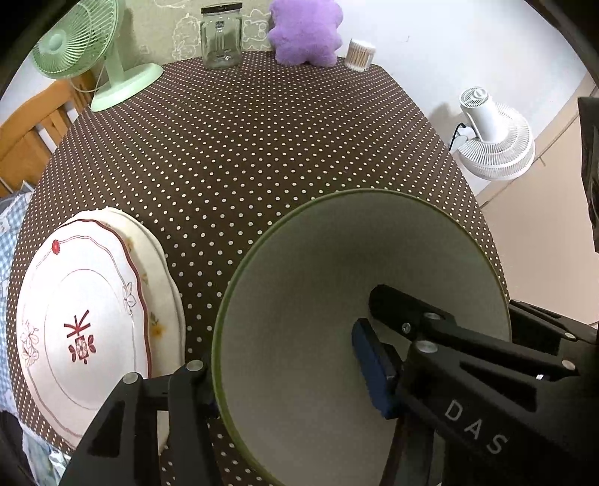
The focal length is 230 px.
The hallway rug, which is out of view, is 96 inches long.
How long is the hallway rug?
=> The hallway rug is 96 inches long.
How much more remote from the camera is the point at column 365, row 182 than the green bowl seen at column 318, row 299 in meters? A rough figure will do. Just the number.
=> 0.12
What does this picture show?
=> It shows black gripper parts over a dotted tablecloth set with a big round dish and some decorated plates, with fans and small items around the edges.
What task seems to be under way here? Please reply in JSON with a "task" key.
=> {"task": "handling a large bowl-like dish on a table, next to a stack of plates"}
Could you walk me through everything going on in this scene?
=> A table with a dark, white-dotted cloth holds a large round bowl-like object with a green rim and a stack of decorated plates. Toward the back are a fan, a clear jar with a dark lid, a purple plush-looking object and a small ribbed white container, with another fan off to the right. Black gripper parts, one marked "DAS", reach in from the bottom and right.
